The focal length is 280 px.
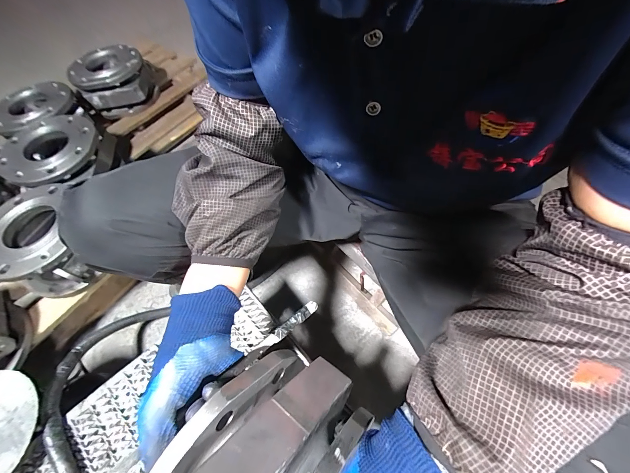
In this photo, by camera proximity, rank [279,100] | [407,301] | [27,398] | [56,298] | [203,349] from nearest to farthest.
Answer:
[279,100] < [203,349] < [407,301] < [27,398] < [56,298]

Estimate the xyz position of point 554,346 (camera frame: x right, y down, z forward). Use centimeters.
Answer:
(15.0, 6.9, 17.4)

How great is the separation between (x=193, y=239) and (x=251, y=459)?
202 mm

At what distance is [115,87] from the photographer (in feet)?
2.652

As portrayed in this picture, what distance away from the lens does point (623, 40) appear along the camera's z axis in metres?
0.104

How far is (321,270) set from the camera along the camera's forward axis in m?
0.720

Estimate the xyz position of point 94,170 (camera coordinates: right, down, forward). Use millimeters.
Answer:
(-512, -152, 645)

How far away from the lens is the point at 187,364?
9.83 inches

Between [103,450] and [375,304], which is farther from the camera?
[375,304]

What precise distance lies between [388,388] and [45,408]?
0.578 m

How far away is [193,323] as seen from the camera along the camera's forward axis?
10.38 inches

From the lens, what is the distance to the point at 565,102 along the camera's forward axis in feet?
0.413

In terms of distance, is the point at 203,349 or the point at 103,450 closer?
the point at 203,349

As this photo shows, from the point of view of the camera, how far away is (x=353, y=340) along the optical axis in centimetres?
63.6

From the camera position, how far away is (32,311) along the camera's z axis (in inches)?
21.53

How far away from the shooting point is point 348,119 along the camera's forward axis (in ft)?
0.746

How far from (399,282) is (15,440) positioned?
547 millimetres

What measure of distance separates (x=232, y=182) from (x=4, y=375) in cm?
46.6

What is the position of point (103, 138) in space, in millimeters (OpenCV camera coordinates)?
(-528, -245, 693)

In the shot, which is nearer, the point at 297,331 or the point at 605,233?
the point at 605,233

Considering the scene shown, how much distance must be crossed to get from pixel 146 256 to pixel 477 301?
347mm

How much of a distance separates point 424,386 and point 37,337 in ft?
2.337

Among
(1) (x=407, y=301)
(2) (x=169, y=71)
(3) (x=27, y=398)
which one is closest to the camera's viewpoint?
(1) (x=407, y=301)
